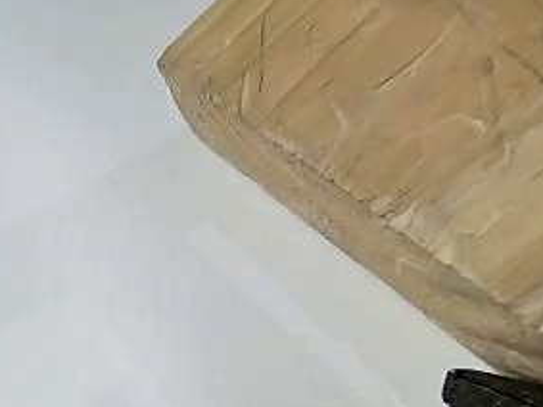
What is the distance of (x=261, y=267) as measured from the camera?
0.127 m

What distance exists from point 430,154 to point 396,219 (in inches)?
0.44

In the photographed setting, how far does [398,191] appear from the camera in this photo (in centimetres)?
9.4

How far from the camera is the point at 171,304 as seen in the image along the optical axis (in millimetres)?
129

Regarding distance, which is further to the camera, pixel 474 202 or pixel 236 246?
pixel 236 246

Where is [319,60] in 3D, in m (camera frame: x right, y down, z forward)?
(0.008, -0.025, 0.117)

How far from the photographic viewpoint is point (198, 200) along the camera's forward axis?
0.144m

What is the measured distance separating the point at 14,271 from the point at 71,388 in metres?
0.043

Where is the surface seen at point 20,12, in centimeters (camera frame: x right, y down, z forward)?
(-9.0, -6.7, 21.8)

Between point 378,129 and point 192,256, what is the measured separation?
0.175 feet

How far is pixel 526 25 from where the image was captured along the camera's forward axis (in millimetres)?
101

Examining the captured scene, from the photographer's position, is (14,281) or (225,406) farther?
(14,281)

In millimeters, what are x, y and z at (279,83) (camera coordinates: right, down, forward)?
(1, -22, 118)

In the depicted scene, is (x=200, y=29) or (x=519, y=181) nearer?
(x=519, y=181)

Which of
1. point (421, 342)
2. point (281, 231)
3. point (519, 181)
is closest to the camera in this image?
point (519, 181)

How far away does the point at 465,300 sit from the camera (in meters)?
0.087

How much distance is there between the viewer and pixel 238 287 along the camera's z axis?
0.126 m

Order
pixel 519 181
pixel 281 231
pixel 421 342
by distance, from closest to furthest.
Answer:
pixel 519 181 < pixel 421 342 < pixel 281 231

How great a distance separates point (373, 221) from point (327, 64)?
0.034m

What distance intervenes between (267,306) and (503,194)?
0.174 feet

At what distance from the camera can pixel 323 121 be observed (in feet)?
0.354

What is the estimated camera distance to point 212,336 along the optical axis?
0.395ft
